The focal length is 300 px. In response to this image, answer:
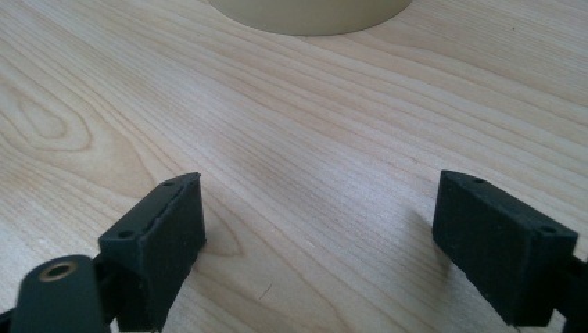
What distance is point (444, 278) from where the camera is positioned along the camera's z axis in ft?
0.309

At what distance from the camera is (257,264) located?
0.315 feet

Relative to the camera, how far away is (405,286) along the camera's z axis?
9.3 centimetres

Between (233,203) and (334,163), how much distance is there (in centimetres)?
4.0

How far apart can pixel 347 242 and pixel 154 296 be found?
2.42 inches

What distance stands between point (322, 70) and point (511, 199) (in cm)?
9.4

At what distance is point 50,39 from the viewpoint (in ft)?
0.488

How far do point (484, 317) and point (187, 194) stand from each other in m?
0.093

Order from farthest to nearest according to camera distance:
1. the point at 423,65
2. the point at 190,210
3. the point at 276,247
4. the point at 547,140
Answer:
the point at 423,65, the point at 547,140, the point at 276,247, the point at 190,210

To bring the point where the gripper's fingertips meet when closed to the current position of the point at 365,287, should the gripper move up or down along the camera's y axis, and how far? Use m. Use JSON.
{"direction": "down", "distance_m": 0.029}

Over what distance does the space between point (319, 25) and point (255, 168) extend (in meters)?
0.080

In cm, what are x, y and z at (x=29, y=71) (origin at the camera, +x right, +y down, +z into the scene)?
(-12.1, -4.4, 13.8)

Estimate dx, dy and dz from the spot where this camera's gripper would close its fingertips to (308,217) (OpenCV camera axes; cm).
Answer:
(-0.3, 0.9, -0.8)

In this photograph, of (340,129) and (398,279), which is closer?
(398,279)

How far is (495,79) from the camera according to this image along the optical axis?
0.136 m

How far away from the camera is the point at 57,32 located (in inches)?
5.96

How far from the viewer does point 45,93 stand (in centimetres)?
13.1

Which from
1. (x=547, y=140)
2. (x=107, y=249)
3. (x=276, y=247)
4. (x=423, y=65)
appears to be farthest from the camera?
(x=423, y=65)

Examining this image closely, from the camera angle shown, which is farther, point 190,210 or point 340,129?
point 340,129

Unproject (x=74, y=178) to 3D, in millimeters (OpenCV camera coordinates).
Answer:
(-81, 4, 111)

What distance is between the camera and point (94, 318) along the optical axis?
0.138 feet

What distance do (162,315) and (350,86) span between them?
111mm

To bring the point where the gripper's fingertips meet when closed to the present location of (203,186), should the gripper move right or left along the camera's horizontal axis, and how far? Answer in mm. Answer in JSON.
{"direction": "left", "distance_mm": 41}

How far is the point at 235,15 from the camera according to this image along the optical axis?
0.154 meters

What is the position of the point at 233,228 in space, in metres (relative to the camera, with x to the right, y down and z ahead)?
(-0.020, 0.021, 0.102)

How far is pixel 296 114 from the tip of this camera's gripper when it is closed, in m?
0.034

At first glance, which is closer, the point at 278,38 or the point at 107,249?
the point at 107,249
